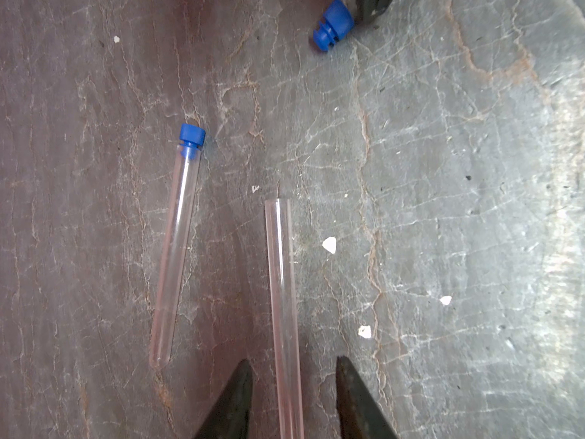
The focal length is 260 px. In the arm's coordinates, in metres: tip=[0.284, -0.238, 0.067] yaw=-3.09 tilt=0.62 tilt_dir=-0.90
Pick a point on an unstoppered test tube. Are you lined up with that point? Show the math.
Unstoppered test tube: at (283, 295)
Going straight down, the gripper lands at: (333, 321)
Offset right in the image ≈ -0.030 m
Offset up in the image ≈ 0.012 m
Image right, in the arm's axes = (cos(yaw), sin(yaw)) = (cos(-3.09), sin(-3.09)) = (-0.999, -0.052)
Image up, in the arm's axes = (-sin(yaw), cos(yaw)) = (0.052, -0.999)
Move = offset right × image right + offset up × image up = -0.030 × (-0.999, -0.052) + 0.012 × (0.052, -0.999) = (0.031, -0.010) m
Target = tip + move = (0.284, -0.238) + (0.031, -0.010) = (0.315, -0.248) m
Distance to move = √(0.031² + (-0.010)²) = 0.033 m
Lined up (within 0.02 m)? 0.033 ≥ 0.02, so no
